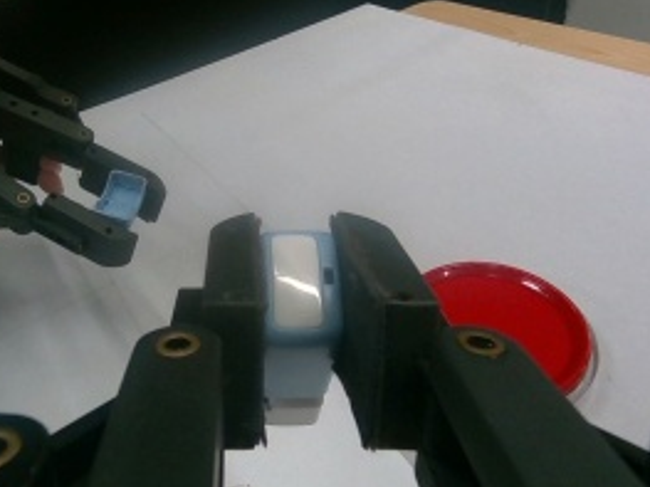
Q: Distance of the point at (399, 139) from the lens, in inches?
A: 14.9 in
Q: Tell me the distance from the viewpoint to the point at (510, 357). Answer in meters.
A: 0.072 m
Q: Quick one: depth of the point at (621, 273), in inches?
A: 10.6 in
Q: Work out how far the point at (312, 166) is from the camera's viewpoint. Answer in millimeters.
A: 363 mm
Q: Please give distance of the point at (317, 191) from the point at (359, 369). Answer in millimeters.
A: 265 mm
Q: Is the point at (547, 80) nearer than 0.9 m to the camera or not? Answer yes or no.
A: yes
